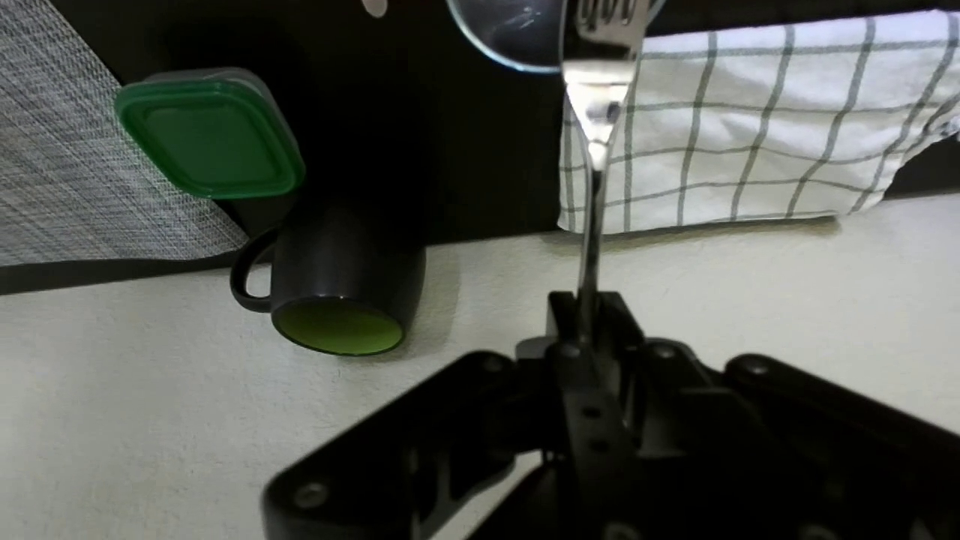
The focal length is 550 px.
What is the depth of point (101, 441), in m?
0.44
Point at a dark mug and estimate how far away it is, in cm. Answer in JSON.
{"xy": [341, 302], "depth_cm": 33.5}
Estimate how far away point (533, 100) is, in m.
0.34
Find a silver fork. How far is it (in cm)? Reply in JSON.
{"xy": [604, 23], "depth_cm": 15.2}
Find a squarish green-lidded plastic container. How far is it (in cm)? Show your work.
Position in the image: (201, 118)
Edge pixels: (134, 140), (288, 128)
Apparent size = √((288 − 134)² + (140 − 128)²) = 154 px
Physical size ≈ 9.1 cm
Depth = focal length × physical size / apparent size = 550 × 9.1 / 154 = 32.5 cm
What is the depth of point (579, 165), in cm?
35.7
